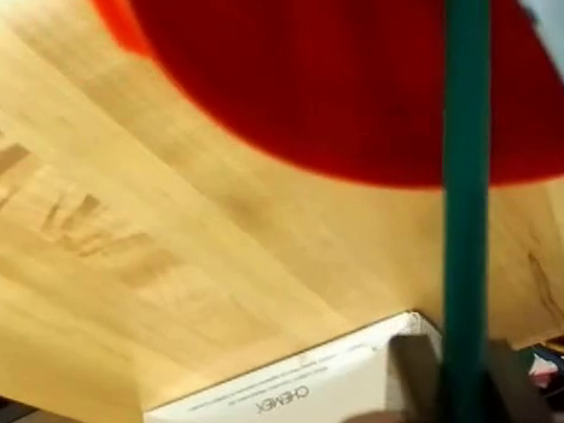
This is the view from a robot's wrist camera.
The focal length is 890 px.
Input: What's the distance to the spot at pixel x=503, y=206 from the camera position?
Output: 351 mm
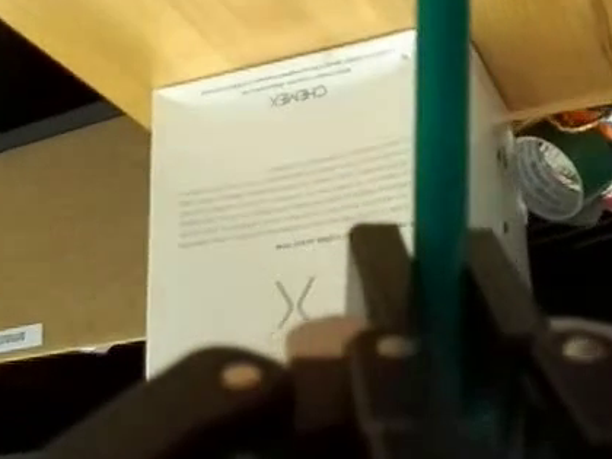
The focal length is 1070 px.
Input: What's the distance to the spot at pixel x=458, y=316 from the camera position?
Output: 152 mm
